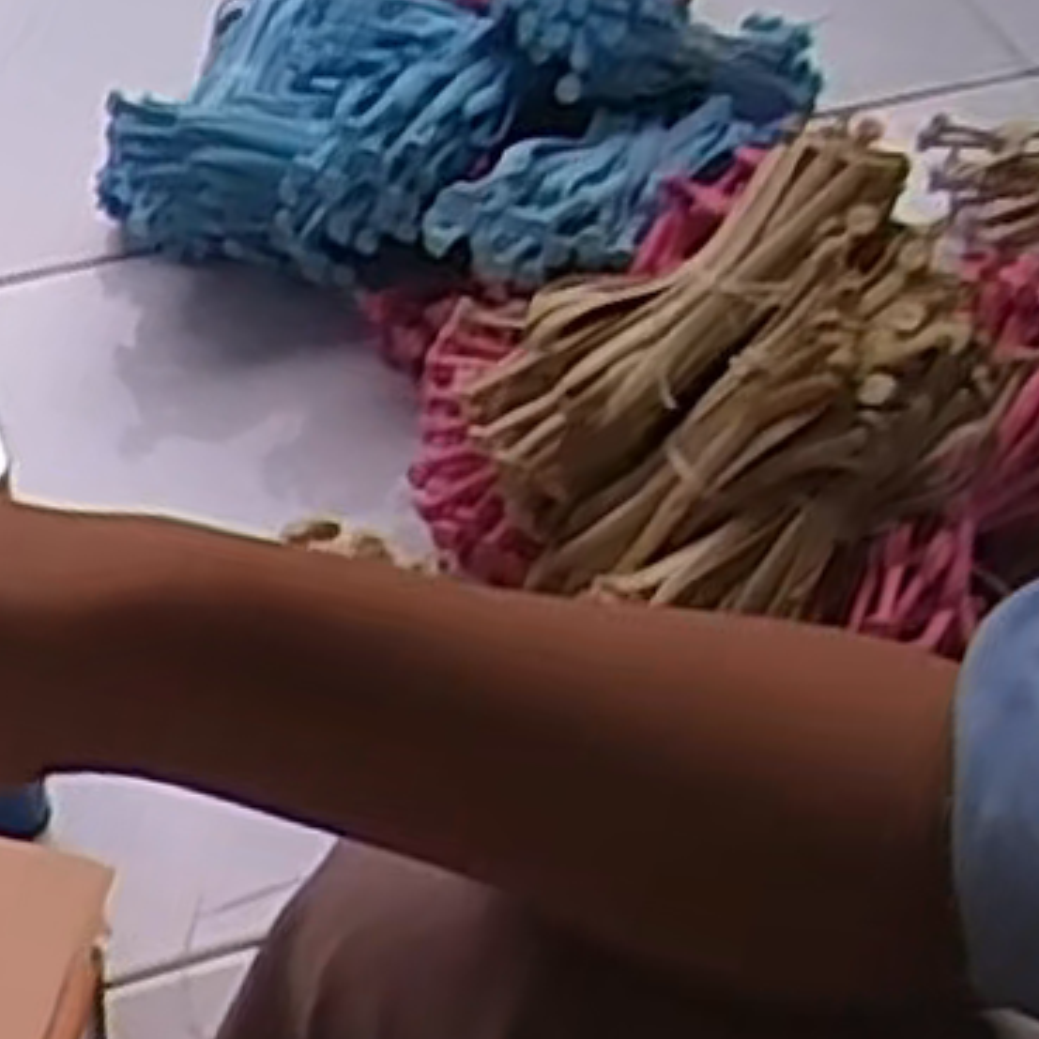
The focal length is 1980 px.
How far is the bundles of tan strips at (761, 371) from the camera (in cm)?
81.0
